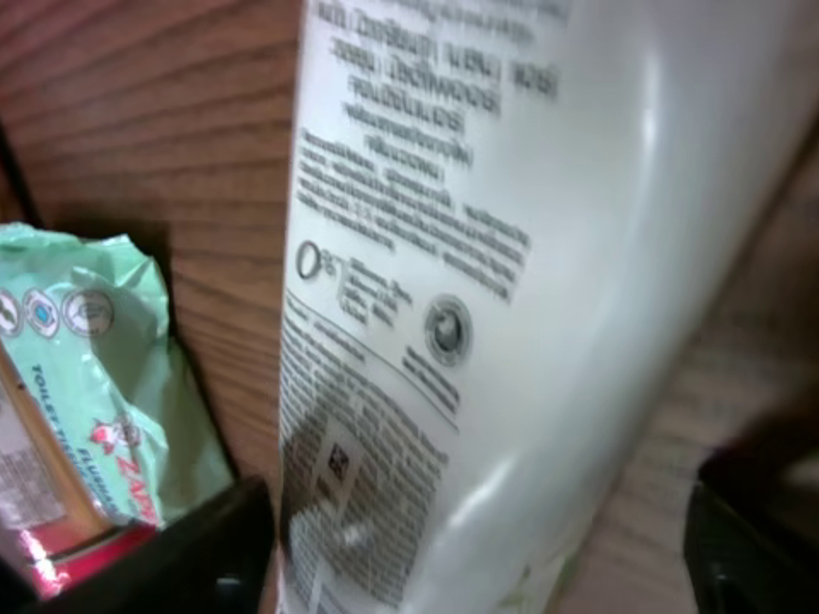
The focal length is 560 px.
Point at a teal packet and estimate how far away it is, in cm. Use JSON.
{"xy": [75, 290], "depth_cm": 15.2}
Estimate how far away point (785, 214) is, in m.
0.073
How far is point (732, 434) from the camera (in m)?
0.089
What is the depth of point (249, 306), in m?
0.148
